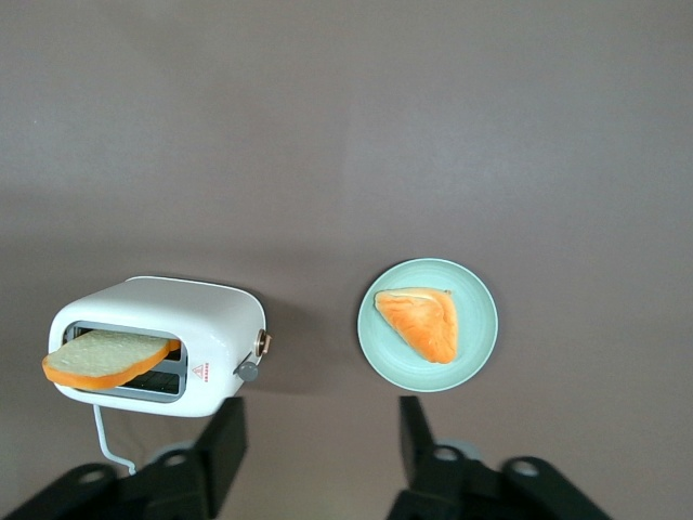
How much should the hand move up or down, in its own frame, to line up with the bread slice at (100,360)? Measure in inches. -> down by 3.4 inches
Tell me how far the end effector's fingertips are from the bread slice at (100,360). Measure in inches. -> roughly 15.0 inches
